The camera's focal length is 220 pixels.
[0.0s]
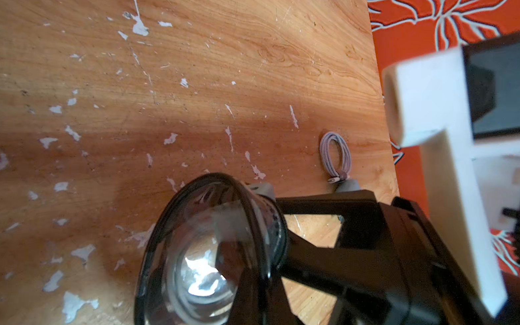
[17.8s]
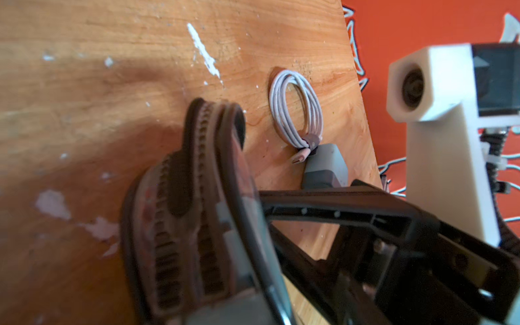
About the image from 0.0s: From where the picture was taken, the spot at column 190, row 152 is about 17.3cm away.
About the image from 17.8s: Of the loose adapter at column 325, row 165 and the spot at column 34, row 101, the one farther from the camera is the loose adapter at column 325, row 165.
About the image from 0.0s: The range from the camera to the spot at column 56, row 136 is 12.1cm.
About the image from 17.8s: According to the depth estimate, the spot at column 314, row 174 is 17.9cm from the camera.
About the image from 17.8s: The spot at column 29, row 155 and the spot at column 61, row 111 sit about 1.5cm from each other.
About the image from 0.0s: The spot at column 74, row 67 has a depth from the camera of 13.0cm.
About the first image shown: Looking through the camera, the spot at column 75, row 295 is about 12.0cm away.
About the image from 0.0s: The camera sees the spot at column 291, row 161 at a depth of 25.8cm.
